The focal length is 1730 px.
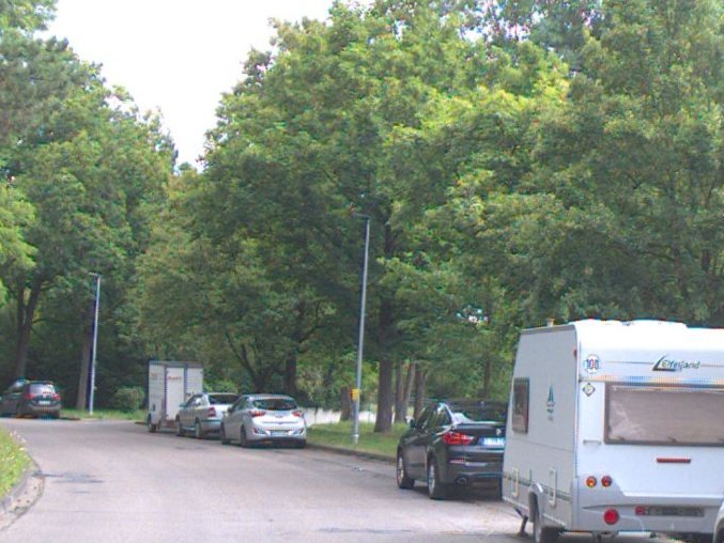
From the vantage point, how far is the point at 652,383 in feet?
58.1

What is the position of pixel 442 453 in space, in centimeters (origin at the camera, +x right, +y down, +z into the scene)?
(132, 285, 2821)

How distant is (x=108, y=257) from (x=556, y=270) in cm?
5280

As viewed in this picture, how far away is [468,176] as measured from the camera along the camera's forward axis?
3834 cm

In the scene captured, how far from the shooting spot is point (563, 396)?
1856 cm

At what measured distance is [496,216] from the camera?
3293 cm

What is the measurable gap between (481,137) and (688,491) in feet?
63.2

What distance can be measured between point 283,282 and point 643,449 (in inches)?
1676

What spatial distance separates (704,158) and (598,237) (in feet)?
12.6

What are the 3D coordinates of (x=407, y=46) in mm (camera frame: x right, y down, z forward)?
(1359, -6166, 50518)

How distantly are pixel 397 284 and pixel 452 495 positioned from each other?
20.0 metres

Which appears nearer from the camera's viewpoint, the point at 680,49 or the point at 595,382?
the point at 595,382

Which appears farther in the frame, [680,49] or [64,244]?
[64,244]

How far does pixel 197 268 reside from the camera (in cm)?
5952

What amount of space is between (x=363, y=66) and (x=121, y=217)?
3328cm

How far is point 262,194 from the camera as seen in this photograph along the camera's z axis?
50.1 m

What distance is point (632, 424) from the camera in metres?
17.7

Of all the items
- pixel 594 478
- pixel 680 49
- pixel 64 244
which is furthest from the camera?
pixel 64 244

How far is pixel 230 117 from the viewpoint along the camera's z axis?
171 ft

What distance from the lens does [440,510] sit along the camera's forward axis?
26049 mm

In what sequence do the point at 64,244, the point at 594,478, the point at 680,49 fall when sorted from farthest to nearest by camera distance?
the point at 64,244, the point at 680,49, the point at 594,478

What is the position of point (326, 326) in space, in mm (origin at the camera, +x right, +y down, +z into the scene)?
(-1215, 1873, 61395)

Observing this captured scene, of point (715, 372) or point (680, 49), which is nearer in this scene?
point (715, 372)
